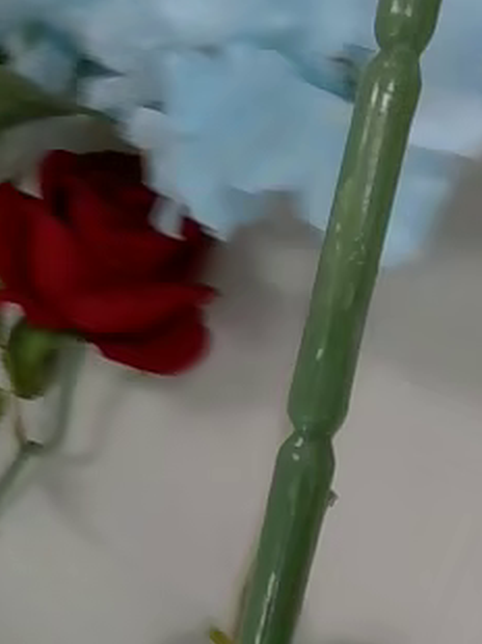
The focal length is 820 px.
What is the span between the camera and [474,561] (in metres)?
0.276

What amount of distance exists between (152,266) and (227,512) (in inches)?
4.03

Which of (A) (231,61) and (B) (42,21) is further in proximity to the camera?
(B) (42,21)

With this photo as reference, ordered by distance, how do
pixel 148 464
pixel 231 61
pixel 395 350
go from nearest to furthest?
pixel 231 61
pixel 395 350
pixel 148 464

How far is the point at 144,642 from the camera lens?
0.346m

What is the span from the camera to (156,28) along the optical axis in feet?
0.721

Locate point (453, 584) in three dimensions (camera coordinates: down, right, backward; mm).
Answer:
(92, 74, -279)

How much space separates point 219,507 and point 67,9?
199 millimetres

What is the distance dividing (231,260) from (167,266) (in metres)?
0.026

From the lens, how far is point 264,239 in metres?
0.319

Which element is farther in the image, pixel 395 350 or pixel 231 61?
pixel 395 350

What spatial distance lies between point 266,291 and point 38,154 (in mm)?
135

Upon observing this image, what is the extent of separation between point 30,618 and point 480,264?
0.264m

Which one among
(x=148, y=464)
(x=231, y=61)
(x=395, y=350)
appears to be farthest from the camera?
(x=148, y=464)

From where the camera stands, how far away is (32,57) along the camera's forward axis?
32.7 centimetres

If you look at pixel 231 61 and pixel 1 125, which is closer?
pixel 231 61

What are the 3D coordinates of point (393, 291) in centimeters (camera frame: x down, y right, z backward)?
(-1.0, 5.4, -29.3)

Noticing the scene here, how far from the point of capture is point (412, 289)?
0.289 metres

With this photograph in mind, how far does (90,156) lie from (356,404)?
5.79 inches

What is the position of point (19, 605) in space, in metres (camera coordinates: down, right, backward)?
(0.138, -0.107, -0.385)

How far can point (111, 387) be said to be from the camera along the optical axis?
35.7cm

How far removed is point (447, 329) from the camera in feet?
0.925

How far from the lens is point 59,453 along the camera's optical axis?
0.372m
